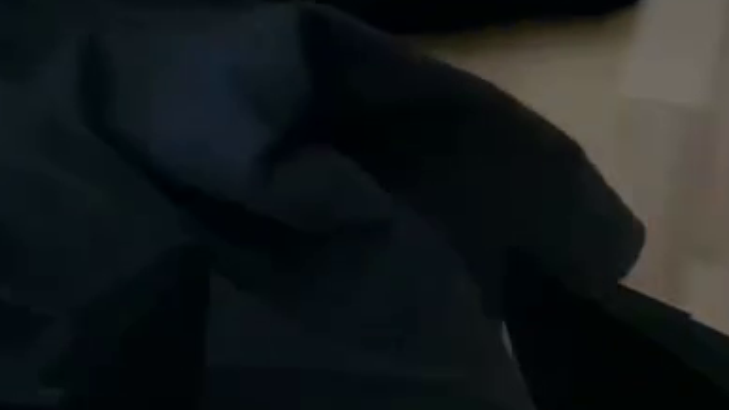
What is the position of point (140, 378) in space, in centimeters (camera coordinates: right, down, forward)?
(-2.7, 2.1, 7.3)

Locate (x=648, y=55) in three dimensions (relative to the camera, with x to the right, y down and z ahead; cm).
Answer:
(15.3, -8.1, 34.1)

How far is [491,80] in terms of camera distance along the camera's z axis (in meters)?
0.362

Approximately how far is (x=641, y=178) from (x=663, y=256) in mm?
41

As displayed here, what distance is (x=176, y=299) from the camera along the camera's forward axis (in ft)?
0.279

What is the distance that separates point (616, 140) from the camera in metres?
0.335

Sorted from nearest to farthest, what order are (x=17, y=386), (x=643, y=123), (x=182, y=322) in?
1. (x=17, y=386)
2. (x=182, y=322)
3. (x=643, y=123)

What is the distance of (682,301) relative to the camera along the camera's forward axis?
307 millimetres

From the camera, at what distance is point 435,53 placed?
376 mm

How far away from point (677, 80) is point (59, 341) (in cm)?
34.2

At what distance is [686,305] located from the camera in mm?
306

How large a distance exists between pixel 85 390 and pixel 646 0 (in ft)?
1.209

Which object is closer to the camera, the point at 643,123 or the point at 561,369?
the point at 561,369

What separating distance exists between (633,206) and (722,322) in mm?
64

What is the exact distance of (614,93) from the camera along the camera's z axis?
341mm

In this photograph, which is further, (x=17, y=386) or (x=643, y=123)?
(x=643, y=123)

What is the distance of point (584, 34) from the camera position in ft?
1.163

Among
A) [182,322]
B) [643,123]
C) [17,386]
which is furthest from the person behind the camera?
[643,123]

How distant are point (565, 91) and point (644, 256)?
97 millimetres

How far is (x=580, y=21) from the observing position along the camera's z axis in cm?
35.7

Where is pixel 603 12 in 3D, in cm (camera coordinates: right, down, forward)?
(13.5, -11.0, 35.4)

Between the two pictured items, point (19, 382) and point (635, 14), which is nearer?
point (19, 382)

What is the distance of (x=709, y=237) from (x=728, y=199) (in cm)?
2.1
